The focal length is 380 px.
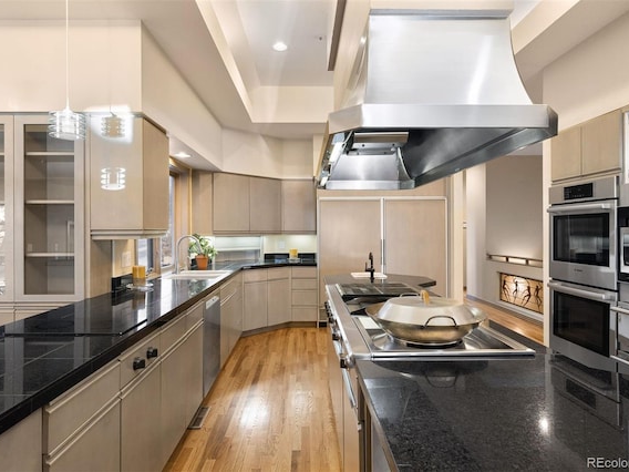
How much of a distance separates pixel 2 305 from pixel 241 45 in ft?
9.67

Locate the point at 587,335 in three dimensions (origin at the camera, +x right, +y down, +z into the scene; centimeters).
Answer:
(181, 66, 257)

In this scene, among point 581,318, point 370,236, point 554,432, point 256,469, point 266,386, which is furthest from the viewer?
point 370,236

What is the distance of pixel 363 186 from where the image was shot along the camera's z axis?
2.84 metres

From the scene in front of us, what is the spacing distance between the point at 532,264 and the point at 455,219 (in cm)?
166

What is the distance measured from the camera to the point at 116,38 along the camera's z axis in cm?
237

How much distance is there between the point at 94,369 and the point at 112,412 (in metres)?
0.24

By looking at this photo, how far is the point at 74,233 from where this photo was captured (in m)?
2.33

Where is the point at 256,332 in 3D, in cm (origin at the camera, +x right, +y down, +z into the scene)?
(-77, 127, 496)

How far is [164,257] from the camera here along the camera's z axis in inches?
162

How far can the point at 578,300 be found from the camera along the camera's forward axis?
2663 millimetres

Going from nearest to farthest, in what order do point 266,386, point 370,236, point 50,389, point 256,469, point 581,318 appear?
point 50,389 < point 256,469 < point 581,318 < point 266,386 < point 370,236

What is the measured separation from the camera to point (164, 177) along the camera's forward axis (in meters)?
2.78

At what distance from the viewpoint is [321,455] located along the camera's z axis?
226 centimetres

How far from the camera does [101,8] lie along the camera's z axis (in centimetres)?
226

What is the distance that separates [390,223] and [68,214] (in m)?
3.72

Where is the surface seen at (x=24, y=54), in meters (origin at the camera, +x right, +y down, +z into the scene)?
(-1.83, -1.15, 2.36)

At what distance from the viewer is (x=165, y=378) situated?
1972 mm

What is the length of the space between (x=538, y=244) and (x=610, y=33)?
4234 mm

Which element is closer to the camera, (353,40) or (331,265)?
(353,40)

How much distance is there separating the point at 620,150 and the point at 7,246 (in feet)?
12.4

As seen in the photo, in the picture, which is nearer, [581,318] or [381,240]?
[581,318]

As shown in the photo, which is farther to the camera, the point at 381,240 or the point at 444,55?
the point at 381,240
